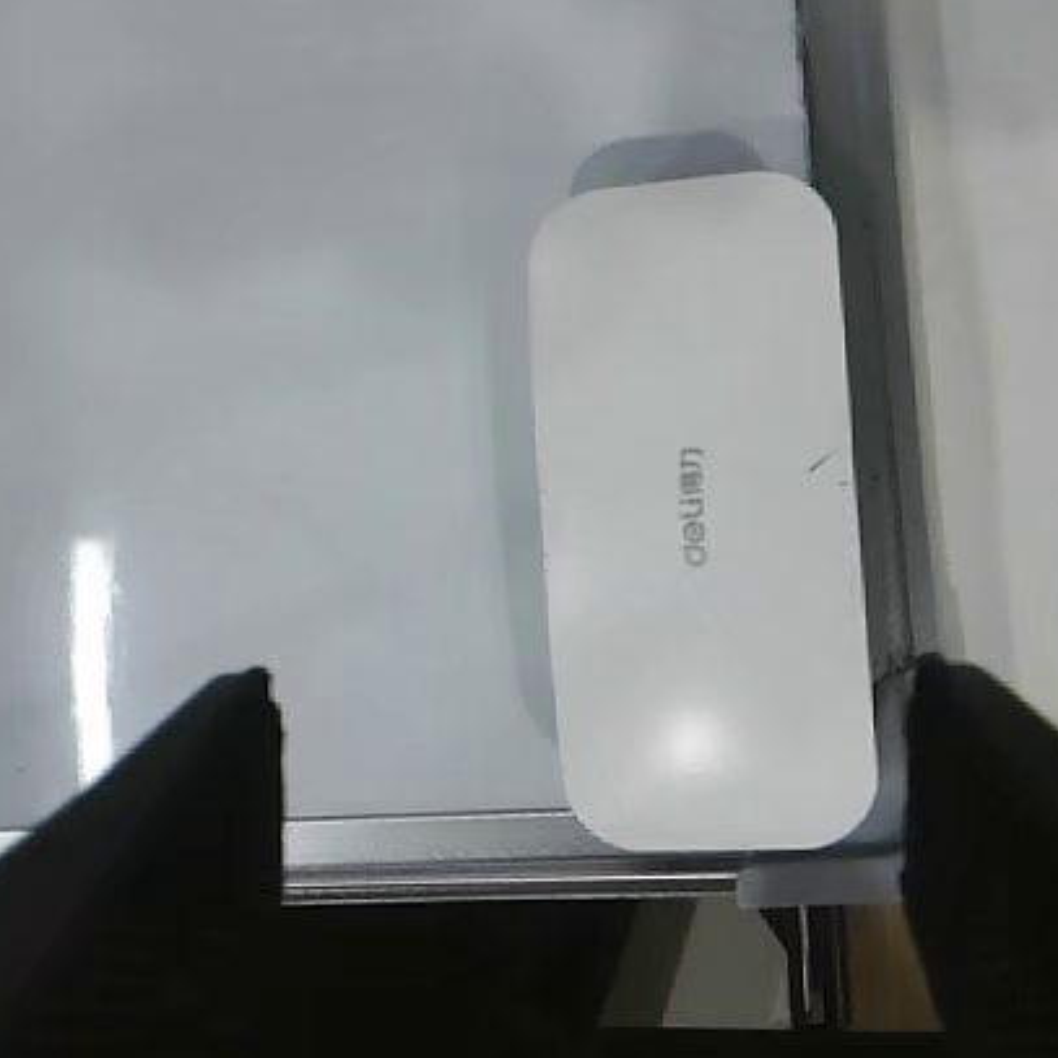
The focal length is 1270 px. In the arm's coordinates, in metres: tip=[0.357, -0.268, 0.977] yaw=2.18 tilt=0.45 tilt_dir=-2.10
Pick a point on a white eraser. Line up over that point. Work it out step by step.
White eraser: pixel (703, 554)
Where the gripper would land: (704, 596)
Error right in the image: about 0.000 m
Error up in the image: about 0.009 m
Image right, in the arm's axes = (cos(yaw), sin(yaw)) = (cos(2.18), sin(2.18)) = (-0.572, 0.820)
Image up, in the arm's axes = (-sin(yaw), cos(yaw)) = (-0.820, -0.572)
Move = error right * image right + error up * image up = 0.000 * (-0.572, 0.820) + 0.009 * (-0.820, -0.572) = (-0.007, -0.005) m
Target = tip + move = (0.357, -0.268) + (-0.007, -0.005) = (0.350, -0.273) m
Length of the move = sqrt((-0.007)^2 + (-0.005)^2) = 0.009 m
Lined up already (within 0.02 m)? 0.009 < 0.02, so yes
